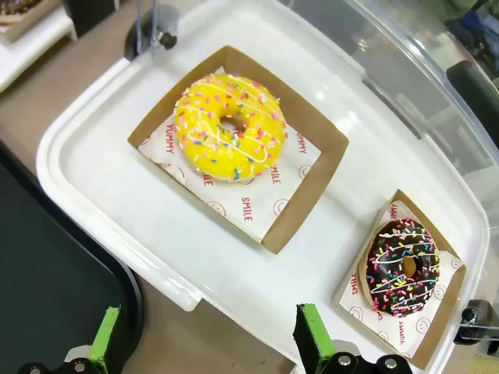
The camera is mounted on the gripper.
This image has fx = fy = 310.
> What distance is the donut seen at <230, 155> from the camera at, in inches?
9.0 inches or so.
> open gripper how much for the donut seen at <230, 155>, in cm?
Around 8.6 centimeters across.
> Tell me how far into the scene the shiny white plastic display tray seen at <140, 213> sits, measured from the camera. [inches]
Roughly 9.3 inches.
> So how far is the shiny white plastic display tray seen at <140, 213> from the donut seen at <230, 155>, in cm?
approx 8.2 centimeters
